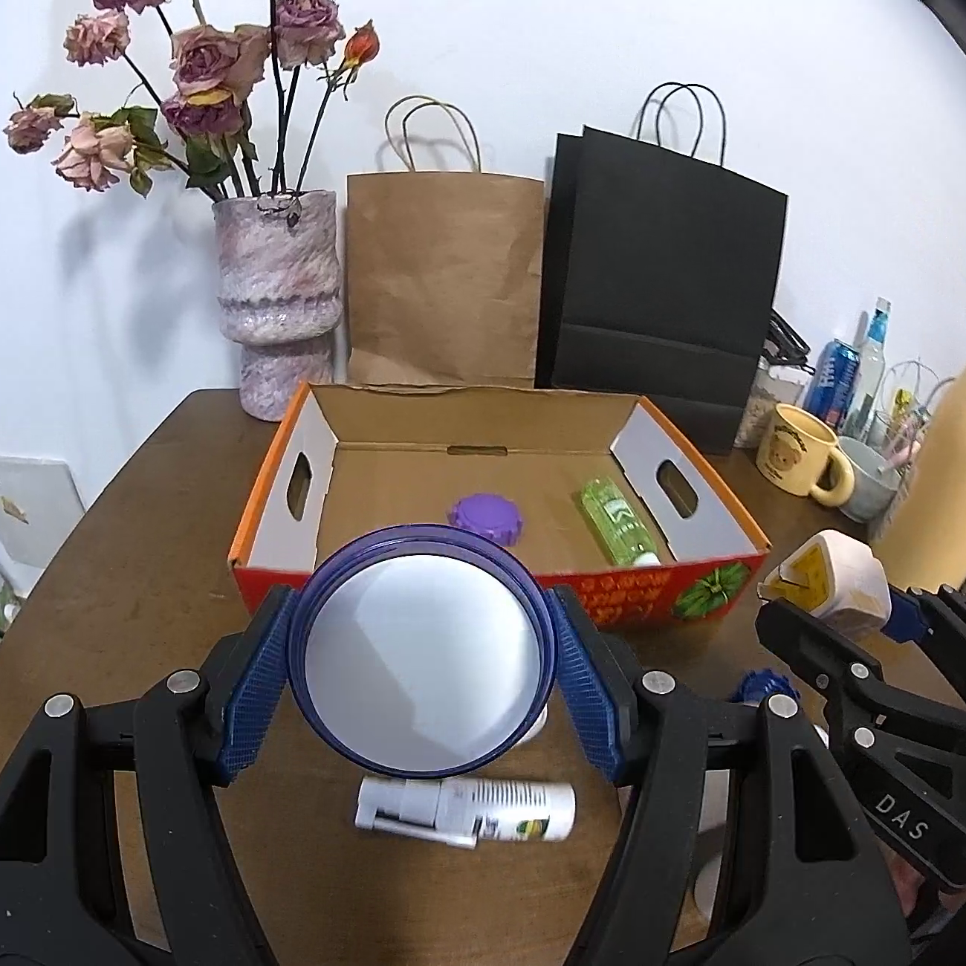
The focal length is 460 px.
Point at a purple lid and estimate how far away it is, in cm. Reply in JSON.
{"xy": [487, 517], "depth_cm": 33.0}
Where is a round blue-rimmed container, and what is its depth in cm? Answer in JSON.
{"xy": [420, 651], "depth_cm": 11.3}
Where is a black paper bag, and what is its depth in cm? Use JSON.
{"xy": [661, 290], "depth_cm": 38.0}
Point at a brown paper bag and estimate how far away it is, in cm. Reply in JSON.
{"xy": [442, 276], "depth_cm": 42.9}
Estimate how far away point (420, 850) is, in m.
0.16
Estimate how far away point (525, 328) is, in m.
0.45
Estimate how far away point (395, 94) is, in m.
0.37
